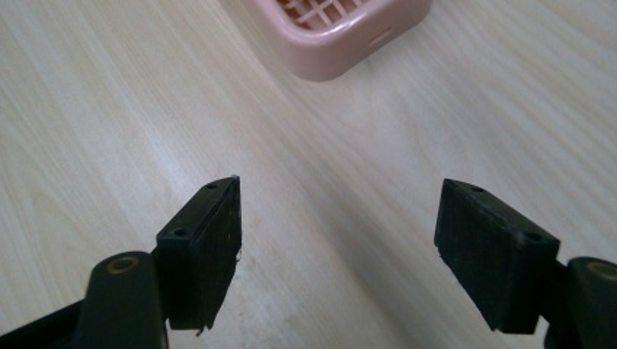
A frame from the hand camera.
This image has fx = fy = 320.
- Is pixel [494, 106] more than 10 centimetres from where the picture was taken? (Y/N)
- Y
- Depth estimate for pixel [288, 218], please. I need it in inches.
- ~6.2 inches
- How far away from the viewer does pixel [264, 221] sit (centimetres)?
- ~15.8 centimetres
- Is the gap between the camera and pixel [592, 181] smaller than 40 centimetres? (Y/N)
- Y
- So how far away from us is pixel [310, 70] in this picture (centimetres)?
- ~15.5 centimetres
